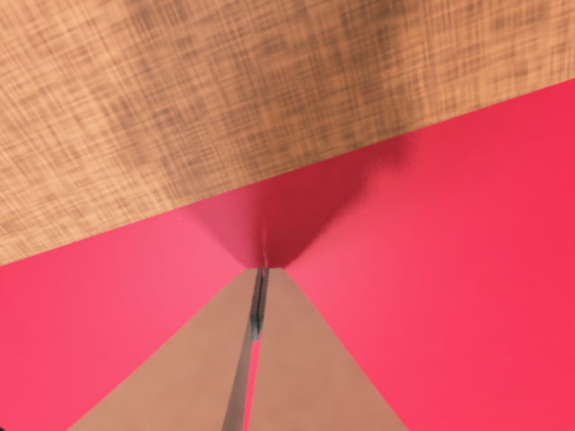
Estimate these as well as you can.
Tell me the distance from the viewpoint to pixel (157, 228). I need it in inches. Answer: ~4.5 inches
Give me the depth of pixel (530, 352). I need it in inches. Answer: ~5.5 inches
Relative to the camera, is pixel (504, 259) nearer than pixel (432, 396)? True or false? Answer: true
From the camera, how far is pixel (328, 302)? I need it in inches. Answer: ~5.0 inches
